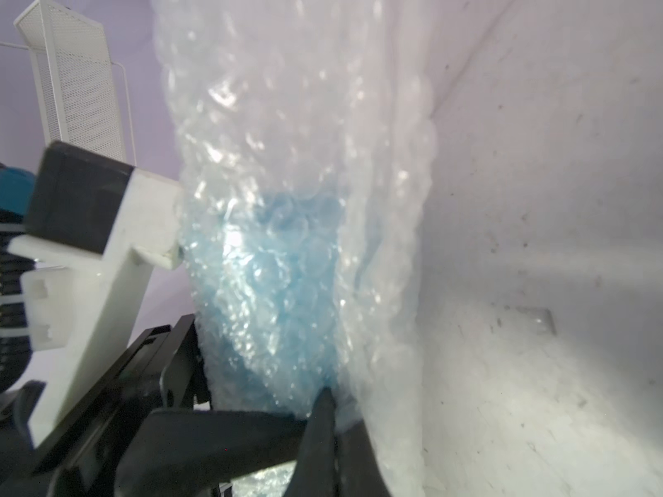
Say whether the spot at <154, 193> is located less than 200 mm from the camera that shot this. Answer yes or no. Yes.
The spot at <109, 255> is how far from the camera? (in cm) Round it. Around 10 cm.
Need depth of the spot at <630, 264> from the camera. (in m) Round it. Close to 0.08 m.
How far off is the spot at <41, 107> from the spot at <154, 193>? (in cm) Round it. My estimate is 55 cm.
